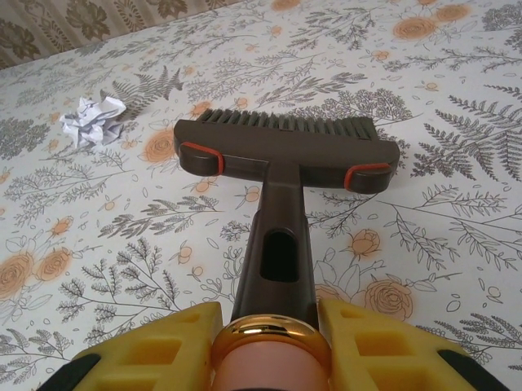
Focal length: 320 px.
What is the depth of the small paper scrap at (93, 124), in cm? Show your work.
Actual size ~ 4.4 cm
Edge pixels: (91, 100), (96, 143)
Size in the image = sqrt((96 - 91)**2 + (143 - 100)**2) = 43 px
Depth = focal length * actual size / size in the image = 320 * 4.4 / 43 = 32.7 cm
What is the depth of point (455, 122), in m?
0.25
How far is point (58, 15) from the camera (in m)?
0.51
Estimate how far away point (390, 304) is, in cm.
18.4
